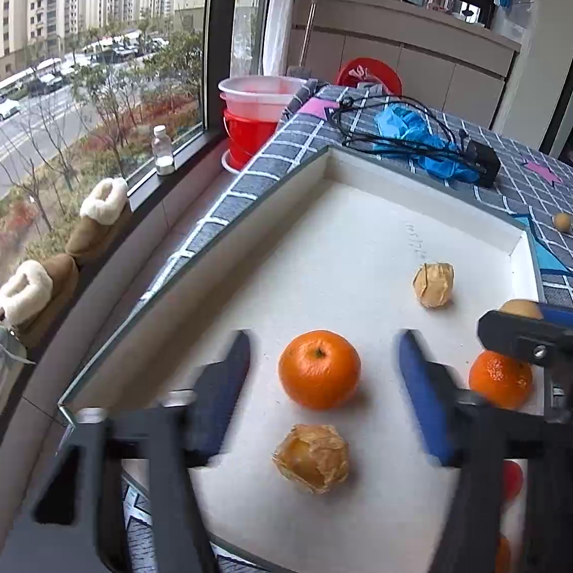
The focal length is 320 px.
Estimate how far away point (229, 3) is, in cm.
85.7
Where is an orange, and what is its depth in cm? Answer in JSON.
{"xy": [319, 369], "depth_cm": 12.5}
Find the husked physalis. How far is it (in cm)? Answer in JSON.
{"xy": [312, 458], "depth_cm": 10.0}
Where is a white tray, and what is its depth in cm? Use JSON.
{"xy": [342, 175], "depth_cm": 29.2}
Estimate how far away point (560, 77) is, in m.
1.025
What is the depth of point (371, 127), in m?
0.431
